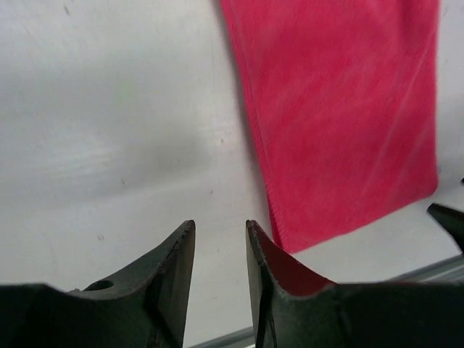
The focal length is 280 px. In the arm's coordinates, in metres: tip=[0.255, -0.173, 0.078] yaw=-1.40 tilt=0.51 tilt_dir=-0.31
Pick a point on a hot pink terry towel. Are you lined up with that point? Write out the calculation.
Hot pink terry towel: pixel (337, 74)
Where the gripper would land: (201, 174)
Error right in the image ≈ 0.098 m
Error up in the image ≈ 0.070 m
Image right, in the arm's axes = (cos(yaw), sin(yaw)) = (cos(-1.40), sin(-1.40)) = (0.170, -0.985)
Image up, in the arm's axes = (-sin(yaw), cos(yaw)) = (0.985, 0.170)
Move = error right × image right + error up × image up = 0.098 × (0.170, -0.985) + 0.070 × (0.985, 0.170) = (0.086, -0.085) m
New position = tip + move = (0.255, -0.173) + (0.086, -0.085) = (0.341, -0.258) m
Distance to move = √(0.086² + (-0.085)²) = 0.121 m
Lined up (within 0.02 m)? 0.121 ≥ 0.02, so no
